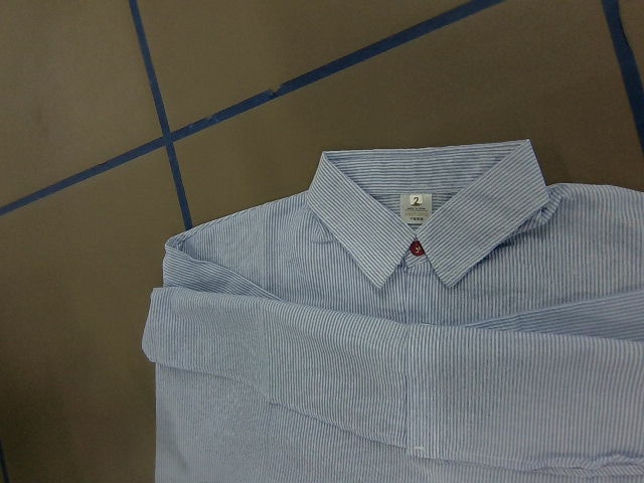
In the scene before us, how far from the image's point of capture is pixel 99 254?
1.659 ft

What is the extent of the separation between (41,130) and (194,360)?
325mm

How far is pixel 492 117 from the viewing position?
349mm

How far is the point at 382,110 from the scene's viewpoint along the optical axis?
378mm

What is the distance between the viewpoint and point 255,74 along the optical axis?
421mm

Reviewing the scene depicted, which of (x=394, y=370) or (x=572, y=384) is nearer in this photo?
(x=572, y=384)

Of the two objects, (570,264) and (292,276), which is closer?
(570,264)

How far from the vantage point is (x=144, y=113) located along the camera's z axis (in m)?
0.471

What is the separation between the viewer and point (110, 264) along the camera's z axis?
500 mm

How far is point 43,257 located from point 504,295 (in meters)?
0.499

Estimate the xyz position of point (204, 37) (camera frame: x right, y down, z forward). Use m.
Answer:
(-0.111, -0.190, 0.437)

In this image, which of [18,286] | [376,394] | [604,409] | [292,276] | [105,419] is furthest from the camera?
[18,286]

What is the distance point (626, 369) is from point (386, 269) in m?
0.171

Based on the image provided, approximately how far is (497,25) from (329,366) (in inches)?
11.37

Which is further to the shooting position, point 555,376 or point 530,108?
point 530,108

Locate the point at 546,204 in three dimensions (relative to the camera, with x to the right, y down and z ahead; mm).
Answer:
(151, -24, 314)

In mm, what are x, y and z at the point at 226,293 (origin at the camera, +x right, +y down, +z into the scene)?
(-90, 50, 435)

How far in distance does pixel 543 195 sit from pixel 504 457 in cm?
17.9

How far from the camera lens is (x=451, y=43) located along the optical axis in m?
0.356

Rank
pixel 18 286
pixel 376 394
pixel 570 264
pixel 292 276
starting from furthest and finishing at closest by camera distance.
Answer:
1. pixel 18 286
2. pixel 292 276
3. pixel 376 394
4. pixel 570 264

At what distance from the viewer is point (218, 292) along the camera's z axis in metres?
0.438

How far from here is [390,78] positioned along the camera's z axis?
0.374 m

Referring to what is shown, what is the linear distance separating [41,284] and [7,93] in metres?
0.230
